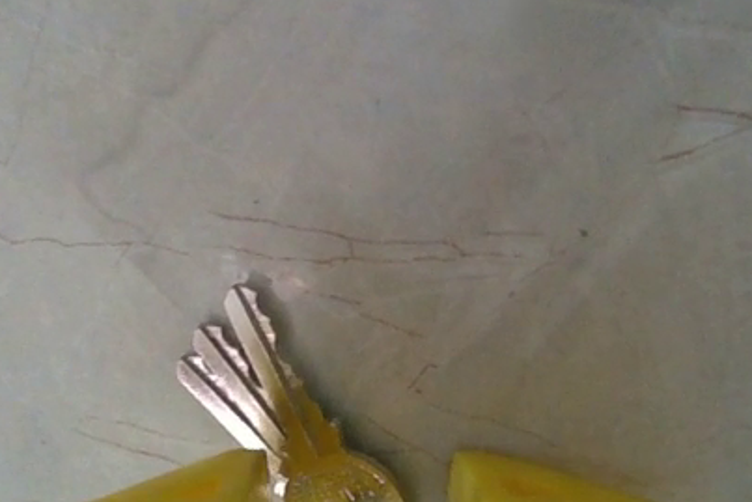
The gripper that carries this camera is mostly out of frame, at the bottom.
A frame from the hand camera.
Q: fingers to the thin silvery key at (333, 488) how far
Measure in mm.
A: 6 millimetres.
